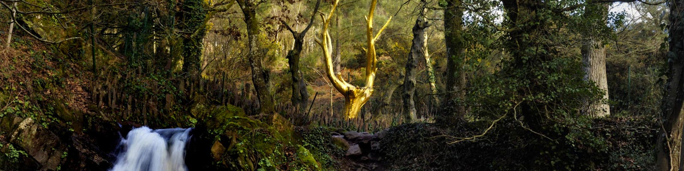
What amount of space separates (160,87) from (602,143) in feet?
27.2

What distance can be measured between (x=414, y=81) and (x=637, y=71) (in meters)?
10.3

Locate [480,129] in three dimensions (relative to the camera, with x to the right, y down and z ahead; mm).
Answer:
(2330, 736, 7645)

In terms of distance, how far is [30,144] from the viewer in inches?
263

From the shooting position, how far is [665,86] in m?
5.16

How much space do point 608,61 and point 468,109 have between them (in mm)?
12695

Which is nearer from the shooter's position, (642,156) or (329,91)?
(642,156)

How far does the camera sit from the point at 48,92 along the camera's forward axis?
25.9ft

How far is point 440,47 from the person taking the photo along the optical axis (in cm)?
2347

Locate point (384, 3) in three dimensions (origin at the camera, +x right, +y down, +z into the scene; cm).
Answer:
(223, -434, 2412)

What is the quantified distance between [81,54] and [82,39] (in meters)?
0.35

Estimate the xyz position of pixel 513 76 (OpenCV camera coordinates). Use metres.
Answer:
(2.51, -0.13, 6.67)

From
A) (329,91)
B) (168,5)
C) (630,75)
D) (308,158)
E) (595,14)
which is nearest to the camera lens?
(595,14)

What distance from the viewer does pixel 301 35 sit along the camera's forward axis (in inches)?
461

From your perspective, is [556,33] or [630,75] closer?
[556,33]

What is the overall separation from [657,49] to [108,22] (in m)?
16.4

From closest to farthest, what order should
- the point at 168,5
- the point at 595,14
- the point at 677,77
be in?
the point at 677,77 < the point at 595,14 < the point at 168,5

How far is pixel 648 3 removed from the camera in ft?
19.9

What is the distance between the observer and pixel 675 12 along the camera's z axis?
5117mm

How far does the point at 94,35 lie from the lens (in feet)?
31.6

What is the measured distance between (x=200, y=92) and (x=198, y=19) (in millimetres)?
3091

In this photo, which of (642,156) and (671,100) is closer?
(671,100)

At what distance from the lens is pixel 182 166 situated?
7.10 metres
